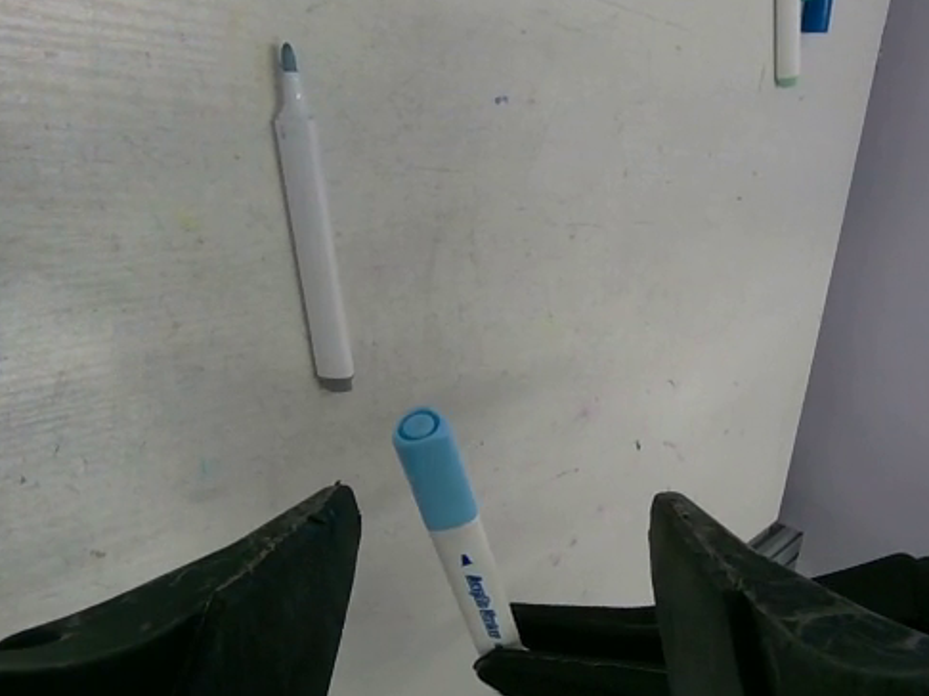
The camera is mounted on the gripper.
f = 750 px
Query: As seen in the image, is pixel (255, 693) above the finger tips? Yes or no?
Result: no
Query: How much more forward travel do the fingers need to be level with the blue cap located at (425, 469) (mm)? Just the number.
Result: 14
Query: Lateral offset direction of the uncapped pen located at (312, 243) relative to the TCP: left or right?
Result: left
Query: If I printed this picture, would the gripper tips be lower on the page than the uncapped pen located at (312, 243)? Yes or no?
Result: yes
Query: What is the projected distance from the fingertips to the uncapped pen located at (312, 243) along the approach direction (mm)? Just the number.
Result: 117
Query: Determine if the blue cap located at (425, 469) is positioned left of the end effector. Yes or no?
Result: yes
